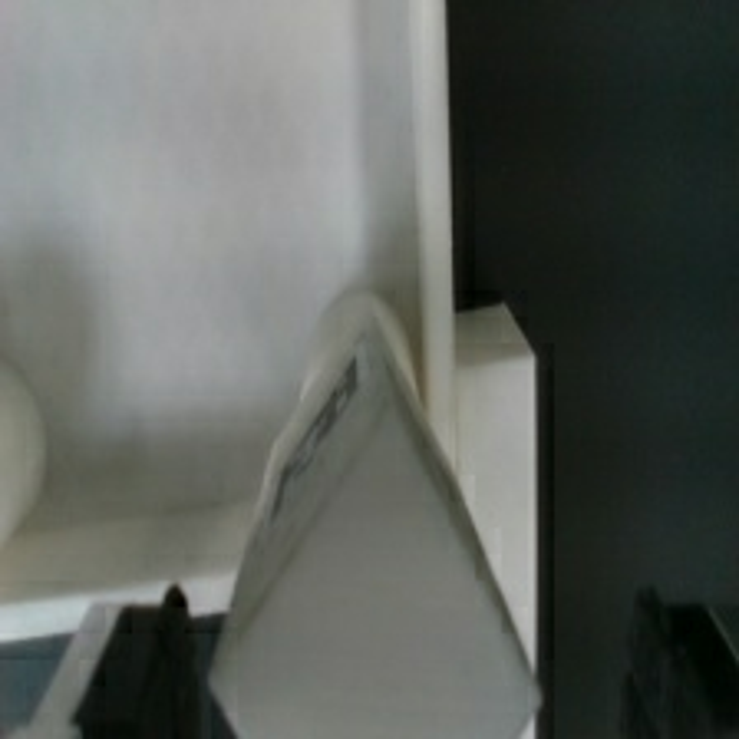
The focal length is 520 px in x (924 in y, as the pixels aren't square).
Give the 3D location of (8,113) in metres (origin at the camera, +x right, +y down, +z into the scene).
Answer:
(-0.102, -0.039, 0.145)

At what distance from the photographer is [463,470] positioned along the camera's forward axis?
0.138m

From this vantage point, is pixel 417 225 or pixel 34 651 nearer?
pixel 417 225

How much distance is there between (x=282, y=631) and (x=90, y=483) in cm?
12.2

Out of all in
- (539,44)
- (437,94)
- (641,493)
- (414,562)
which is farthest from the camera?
(641,493)

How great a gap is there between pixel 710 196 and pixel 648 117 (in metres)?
0.025

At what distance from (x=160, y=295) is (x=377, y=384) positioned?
0.103 m

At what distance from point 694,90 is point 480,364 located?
8.1cm

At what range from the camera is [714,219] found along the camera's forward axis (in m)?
0.158

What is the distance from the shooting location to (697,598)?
0.180 metres

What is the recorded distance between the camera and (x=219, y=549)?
151 mm

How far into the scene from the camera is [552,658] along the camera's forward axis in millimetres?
183

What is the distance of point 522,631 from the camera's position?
14.7 cm

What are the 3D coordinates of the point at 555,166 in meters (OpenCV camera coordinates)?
(0.053, -0.033, 0.154)

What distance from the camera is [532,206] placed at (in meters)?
0.156

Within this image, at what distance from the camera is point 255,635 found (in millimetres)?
70

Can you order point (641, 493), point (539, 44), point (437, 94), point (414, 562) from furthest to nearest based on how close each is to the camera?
point (641, 493), point (539, 44), point (437, 94), point (414, 562)

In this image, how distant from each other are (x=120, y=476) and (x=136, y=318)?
0.030 metres

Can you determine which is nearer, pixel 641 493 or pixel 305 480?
pixel 305 480

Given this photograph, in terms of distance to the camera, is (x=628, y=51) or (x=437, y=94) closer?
(x=437, y=94)

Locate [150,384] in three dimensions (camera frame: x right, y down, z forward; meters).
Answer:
(-0.069, 0.004, 0.160)

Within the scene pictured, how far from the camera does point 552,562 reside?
0.177m

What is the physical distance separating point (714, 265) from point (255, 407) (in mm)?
143
